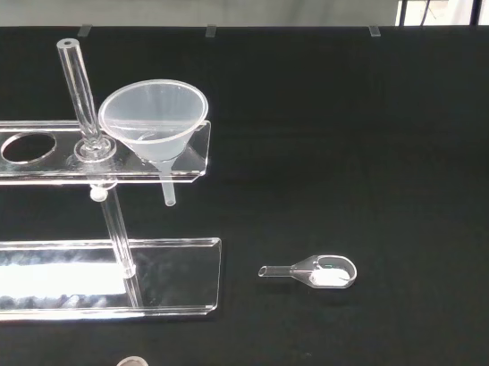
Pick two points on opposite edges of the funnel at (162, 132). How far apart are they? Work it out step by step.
True span ~ 7.5 cm
Edge pixels: (136, 155), (204, 96)
Apparent span = sqrt((204 - 136)**2 + (155 - 96)**2) = 90 px
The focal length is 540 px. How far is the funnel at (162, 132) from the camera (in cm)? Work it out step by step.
Distance from the camera = focal length * true span / apparent span = 540 * 7.5 / 90 = 45.0 cm
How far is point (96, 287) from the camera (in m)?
0.58
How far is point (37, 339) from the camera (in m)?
0.54
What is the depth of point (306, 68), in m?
0.93
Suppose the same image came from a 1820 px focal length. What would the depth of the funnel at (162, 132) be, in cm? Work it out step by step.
Distance from the camera = focal length * true span / apparent span = 1820 * 7.5 / 90 = 151.7 cm
